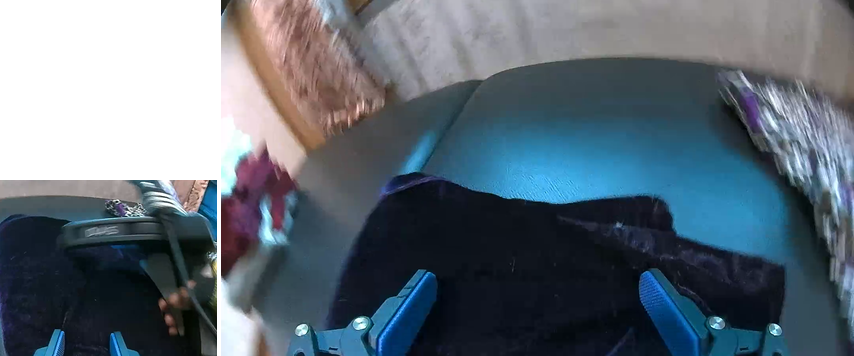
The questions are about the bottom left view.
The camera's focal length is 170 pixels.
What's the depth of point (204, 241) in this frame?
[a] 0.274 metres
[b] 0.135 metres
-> [b]
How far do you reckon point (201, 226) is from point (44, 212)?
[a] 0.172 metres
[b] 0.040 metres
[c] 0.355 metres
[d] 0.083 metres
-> [c]
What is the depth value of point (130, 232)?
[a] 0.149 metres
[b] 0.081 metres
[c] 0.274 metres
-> [a]
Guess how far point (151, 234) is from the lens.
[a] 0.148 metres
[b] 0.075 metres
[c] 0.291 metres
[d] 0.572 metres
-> [a]
